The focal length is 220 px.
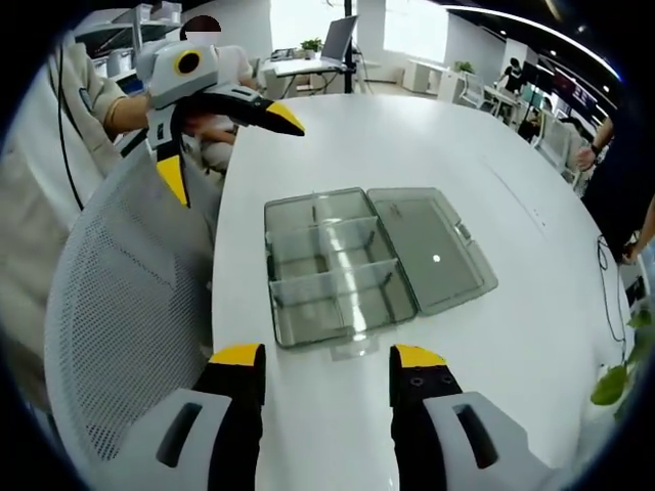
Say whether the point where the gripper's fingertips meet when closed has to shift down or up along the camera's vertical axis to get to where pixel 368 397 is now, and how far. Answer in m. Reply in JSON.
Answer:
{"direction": "down", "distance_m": 0.072}

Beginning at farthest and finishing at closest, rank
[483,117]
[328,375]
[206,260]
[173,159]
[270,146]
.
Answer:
[483,117] > [270,146] > [206,260] > [328,375] > [173,159]

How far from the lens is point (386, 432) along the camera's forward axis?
5.47 inches

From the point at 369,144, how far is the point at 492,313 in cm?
37.5

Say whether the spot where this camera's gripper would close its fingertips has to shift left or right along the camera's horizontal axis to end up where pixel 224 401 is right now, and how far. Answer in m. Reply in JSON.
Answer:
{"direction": "left", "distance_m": 0.040}

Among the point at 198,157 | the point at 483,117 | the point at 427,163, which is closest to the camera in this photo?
the point at 427,163

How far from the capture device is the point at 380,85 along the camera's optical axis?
3.489 m

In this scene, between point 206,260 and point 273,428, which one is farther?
point 206,260

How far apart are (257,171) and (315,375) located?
334 millimetres

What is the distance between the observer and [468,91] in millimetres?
2099

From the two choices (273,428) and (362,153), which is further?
(362,153)

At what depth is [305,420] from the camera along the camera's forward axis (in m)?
0.149

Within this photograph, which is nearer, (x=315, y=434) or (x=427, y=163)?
(x=315, y=434)

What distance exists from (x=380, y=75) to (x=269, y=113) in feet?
16.447

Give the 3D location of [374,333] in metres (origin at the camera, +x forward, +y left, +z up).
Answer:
(0.154, -0.035, -0.064)

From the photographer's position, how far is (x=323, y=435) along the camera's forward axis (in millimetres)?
140

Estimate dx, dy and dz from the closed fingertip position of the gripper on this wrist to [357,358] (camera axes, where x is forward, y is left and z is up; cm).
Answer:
(5.8, -2.4, -4.0)

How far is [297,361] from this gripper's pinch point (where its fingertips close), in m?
0.079

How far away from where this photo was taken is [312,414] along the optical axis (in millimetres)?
153

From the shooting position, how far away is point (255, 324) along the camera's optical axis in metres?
0.203

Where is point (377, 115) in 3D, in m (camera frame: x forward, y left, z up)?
(0.514, -0.138, 0.380)

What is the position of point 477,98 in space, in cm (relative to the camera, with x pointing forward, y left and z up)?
(201.5, -219.9, 223.3)

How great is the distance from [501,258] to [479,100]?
343.4 cm

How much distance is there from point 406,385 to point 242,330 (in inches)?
7.10

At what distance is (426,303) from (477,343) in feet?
0.303

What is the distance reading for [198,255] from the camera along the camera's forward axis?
27.1 centimetres

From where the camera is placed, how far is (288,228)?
0.272m
